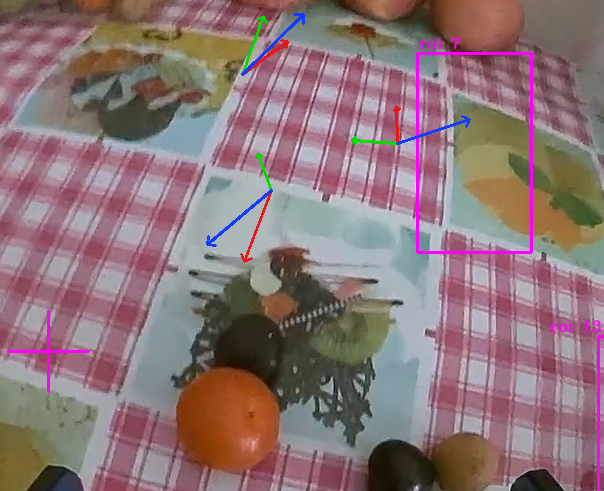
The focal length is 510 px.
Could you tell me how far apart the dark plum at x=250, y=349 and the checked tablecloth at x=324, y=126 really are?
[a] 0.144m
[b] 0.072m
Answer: a
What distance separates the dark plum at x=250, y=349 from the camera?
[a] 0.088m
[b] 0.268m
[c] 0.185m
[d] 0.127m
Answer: c
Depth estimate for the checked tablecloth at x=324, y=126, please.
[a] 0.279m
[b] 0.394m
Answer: a
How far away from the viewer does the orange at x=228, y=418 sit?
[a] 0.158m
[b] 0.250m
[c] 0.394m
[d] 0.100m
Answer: a
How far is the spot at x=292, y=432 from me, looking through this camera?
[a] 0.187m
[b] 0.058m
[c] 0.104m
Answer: a
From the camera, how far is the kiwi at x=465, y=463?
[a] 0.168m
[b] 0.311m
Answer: a
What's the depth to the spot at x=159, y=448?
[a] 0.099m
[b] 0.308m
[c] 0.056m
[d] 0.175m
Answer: d
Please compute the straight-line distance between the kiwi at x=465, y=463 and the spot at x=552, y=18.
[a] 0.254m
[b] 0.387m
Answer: b
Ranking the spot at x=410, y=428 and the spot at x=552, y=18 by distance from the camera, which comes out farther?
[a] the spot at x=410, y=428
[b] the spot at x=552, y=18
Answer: b
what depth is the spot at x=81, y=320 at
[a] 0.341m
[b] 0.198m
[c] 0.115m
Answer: b
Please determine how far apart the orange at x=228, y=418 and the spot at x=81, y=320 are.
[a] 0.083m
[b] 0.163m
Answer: a
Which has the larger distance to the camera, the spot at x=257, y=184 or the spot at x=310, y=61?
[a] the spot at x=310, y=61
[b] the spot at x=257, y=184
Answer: a
